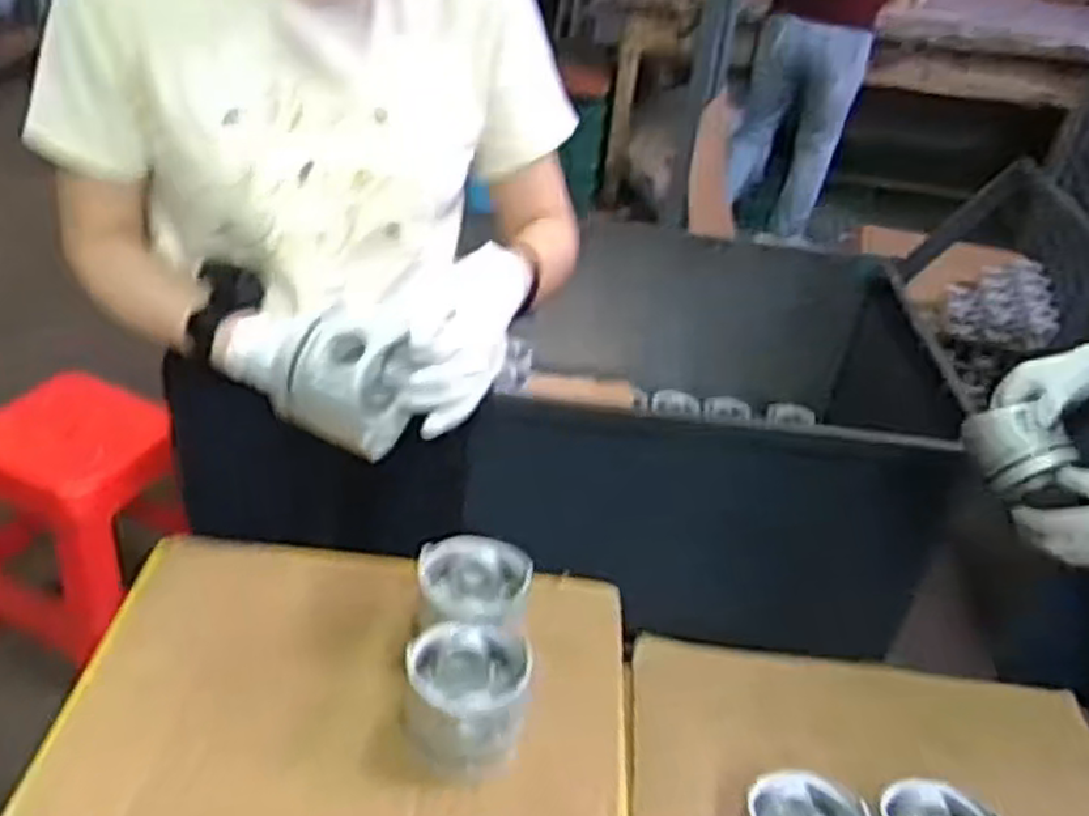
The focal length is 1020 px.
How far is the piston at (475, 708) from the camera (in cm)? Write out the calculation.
Opposite edges: (467, 623), (467, 775)
True size ≈ 13.0 cm
Size in the image = 775 - 623 = 152 px
Depth = focal length * true size / size in the image = 1020 * 13.0 / 152 = 87.2 cm
